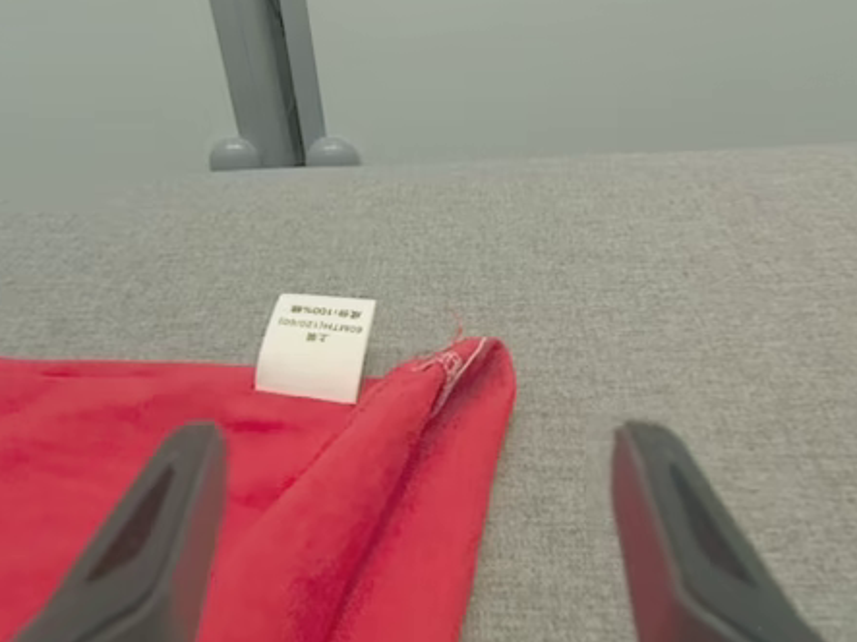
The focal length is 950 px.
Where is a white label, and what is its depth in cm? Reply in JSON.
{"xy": [310, 366], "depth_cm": 23.2}
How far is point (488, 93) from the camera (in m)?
0.664
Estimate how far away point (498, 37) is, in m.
0.641
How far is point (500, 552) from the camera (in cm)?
19.8
